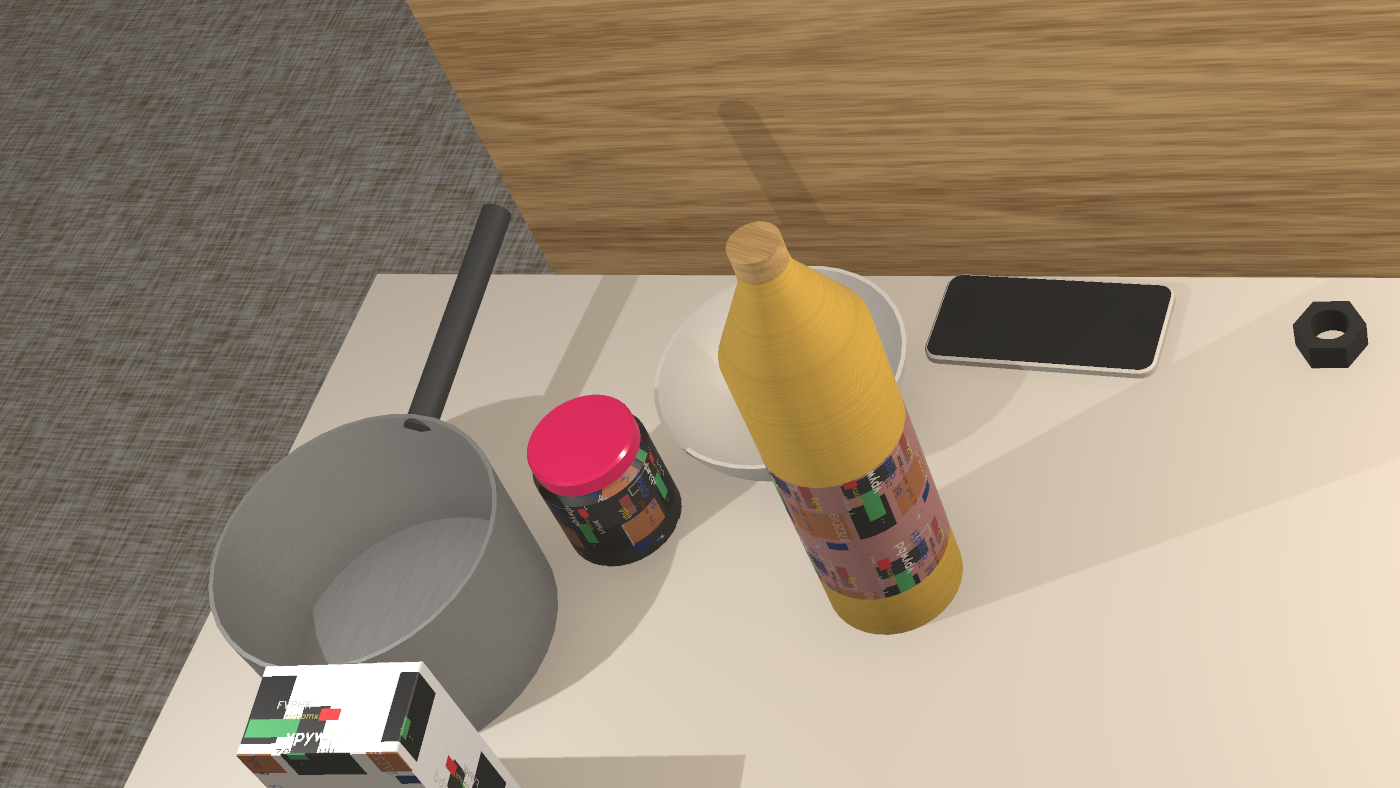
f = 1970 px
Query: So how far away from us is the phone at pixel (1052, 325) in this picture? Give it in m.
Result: 1.33
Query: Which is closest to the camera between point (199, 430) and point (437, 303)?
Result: point (437, 303)
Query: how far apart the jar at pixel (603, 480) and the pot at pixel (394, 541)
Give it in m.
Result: 0.21
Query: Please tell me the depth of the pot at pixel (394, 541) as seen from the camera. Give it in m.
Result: 1.39
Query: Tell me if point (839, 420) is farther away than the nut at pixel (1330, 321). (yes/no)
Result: no
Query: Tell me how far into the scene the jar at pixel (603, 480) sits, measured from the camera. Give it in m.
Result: 1.25
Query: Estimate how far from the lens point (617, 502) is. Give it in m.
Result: 1.27
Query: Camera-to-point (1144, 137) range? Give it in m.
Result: 1.53
